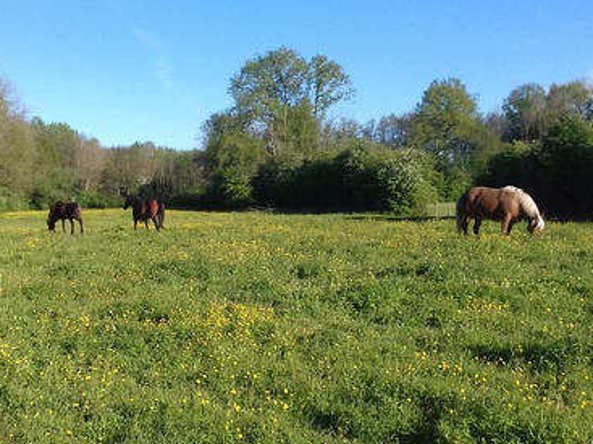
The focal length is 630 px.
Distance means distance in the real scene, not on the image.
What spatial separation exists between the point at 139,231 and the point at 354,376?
22.5 m

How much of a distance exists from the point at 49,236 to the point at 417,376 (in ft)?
74.8

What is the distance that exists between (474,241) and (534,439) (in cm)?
1323

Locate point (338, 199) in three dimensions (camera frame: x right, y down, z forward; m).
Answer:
(4.03, -2.23, 61.84)

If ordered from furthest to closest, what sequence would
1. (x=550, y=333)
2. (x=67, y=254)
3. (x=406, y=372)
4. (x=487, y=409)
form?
(x=67, y=254)
(x=550, y=333)
(x=406, y=372)
(x=487, y=409)

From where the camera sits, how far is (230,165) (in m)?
71.6

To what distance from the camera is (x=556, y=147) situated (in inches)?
1719

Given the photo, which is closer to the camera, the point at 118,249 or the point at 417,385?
the point at 417,385

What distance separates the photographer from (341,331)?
9.70m

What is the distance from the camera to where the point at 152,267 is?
16.2 meters

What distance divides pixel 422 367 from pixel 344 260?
338 inches

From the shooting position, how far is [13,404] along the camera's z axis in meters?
7.00

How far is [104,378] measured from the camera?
303 inches

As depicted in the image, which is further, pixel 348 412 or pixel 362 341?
pixel 362 341

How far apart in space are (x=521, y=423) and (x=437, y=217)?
112 ft

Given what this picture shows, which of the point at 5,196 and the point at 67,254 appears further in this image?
the point at 5,196

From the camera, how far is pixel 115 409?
6859mm

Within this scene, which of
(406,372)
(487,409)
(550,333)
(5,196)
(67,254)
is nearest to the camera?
(487,409)

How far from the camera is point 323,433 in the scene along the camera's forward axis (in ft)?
20.6

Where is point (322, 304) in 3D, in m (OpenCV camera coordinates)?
(0.45, 1.48, 11.44)

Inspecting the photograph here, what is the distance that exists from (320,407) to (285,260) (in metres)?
9.89

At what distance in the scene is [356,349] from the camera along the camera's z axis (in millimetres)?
8688

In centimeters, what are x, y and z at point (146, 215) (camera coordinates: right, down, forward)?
(-735, -31, 3018)
